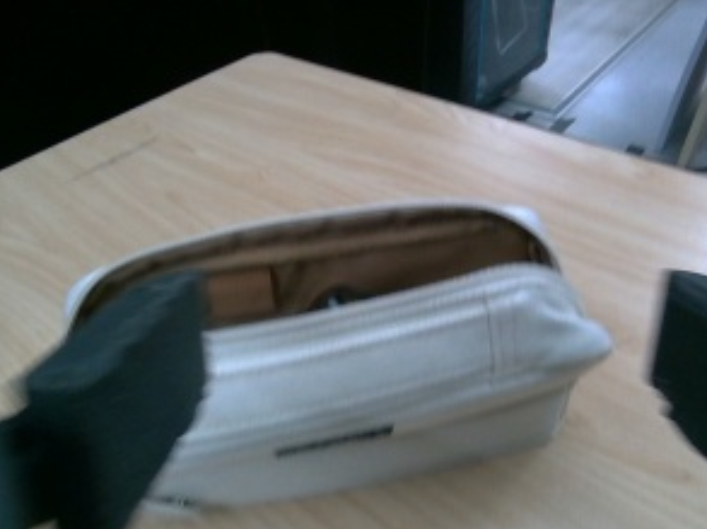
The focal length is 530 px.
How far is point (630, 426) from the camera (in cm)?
25.1
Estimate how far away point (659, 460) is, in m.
0.24
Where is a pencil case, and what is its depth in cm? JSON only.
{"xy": [401, 339], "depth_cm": 16.0}
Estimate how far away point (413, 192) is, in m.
0.40
